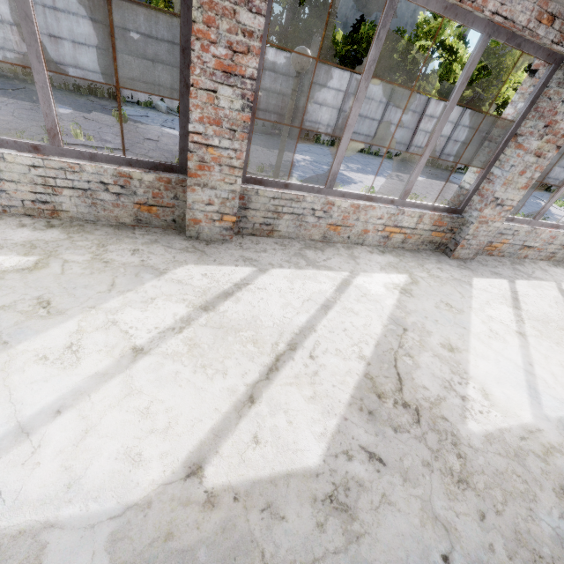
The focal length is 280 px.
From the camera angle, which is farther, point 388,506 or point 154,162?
point 154,162

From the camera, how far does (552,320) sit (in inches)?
164

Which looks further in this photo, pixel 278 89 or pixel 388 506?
pixel 278 89

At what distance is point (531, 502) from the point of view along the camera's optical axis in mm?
2010

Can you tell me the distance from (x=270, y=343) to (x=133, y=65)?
1698cm

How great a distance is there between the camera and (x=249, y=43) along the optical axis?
2.54 meters

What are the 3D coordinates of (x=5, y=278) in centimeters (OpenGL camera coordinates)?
(-242, 3, -247)

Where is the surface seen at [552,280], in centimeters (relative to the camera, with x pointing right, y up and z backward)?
(518, 3, -539)

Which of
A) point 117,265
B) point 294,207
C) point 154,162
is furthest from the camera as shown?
point 294,207

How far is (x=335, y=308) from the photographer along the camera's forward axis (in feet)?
10.5

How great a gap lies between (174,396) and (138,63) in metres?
17.2

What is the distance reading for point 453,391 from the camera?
2.65m

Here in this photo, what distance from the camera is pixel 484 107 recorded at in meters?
24.9

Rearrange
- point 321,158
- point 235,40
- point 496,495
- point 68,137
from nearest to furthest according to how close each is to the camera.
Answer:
point 496,495 < point 235,40 < point 68,137 < point 321,158

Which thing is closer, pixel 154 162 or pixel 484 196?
pixel 154 162

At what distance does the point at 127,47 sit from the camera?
13.1 metres

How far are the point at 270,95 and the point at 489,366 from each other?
17.1 meters

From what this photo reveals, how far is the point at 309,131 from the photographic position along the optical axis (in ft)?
56.8

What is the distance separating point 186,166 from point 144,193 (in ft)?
1.93

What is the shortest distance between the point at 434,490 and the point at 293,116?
723 inches

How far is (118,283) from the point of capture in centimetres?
274

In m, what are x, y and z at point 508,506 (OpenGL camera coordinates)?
(1.57, -1.55, -1.96)

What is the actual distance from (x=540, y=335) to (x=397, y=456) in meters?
3.19
